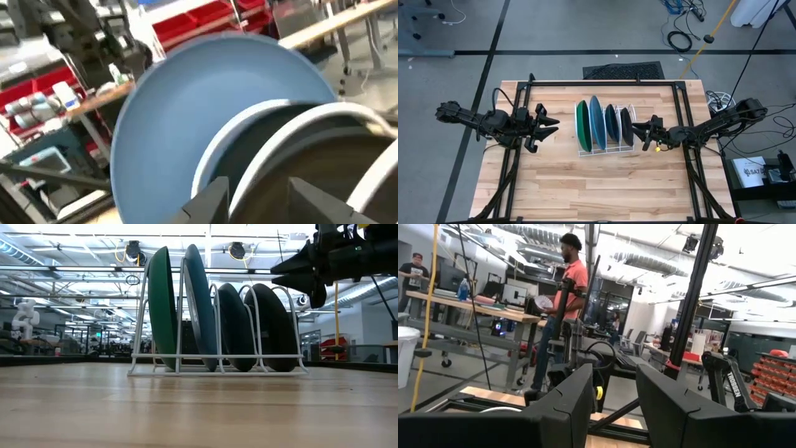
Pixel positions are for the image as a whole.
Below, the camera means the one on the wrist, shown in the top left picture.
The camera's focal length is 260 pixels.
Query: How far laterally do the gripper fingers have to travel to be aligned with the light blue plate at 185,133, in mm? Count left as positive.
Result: 58
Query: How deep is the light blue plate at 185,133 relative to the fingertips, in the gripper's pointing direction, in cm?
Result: 13.8
